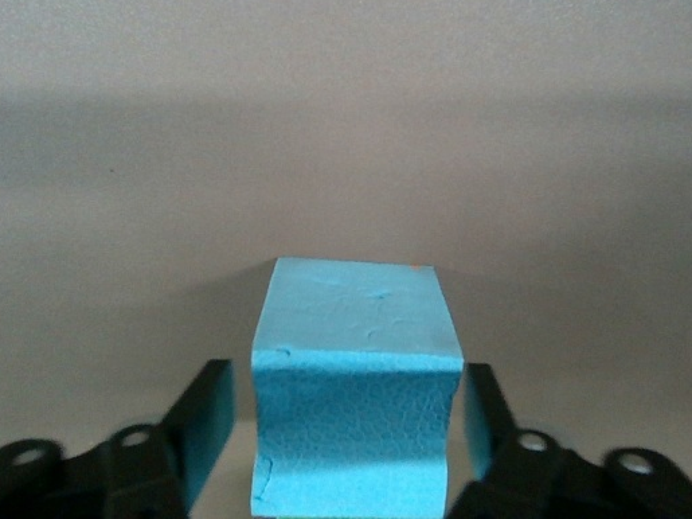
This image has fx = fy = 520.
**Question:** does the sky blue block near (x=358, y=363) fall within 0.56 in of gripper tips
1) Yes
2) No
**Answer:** 2) No

